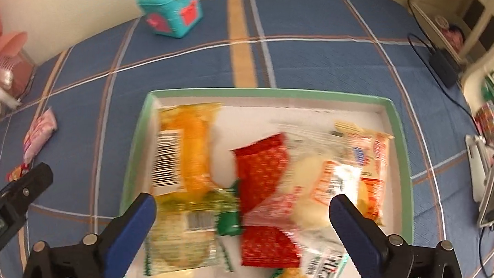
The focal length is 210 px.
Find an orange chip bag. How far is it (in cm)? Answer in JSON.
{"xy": [182, 160], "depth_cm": 14.7}
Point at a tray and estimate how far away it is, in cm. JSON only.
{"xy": [249, 116], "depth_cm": 23.8}
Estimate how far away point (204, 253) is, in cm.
14.3
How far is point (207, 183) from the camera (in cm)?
15.3
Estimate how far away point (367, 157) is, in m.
0.168
